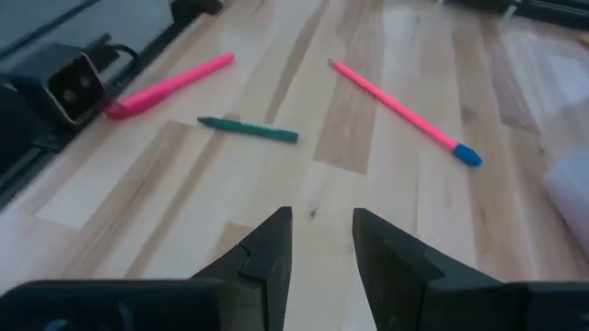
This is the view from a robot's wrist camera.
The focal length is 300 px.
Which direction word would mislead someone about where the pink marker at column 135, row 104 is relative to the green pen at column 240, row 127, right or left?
right

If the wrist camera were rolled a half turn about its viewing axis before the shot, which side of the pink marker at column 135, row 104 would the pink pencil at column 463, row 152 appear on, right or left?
left

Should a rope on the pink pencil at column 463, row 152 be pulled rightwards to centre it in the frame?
no

